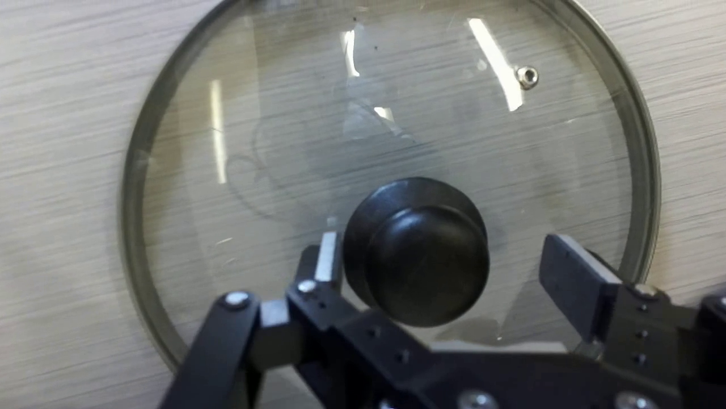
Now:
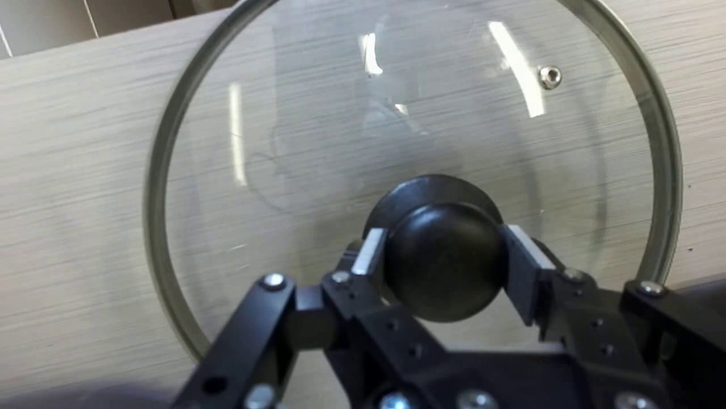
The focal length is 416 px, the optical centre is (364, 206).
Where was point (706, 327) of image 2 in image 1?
on the gripper
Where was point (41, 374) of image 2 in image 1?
out of view
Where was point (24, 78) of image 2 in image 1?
out of view
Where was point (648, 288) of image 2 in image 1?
on the gripper
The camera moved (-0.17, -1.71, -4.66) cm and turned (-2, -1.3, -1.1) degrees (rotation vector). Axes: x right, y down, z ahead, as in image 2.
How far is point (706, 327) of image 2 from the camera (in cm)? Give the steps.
In image 1: it moves with the camera, so can't triangulate
Depth: about 10.3 cm
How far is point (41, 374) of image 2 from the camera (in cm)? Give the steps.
In image 1: out of view, so can't triangulate
Depth: about 25.9 cm
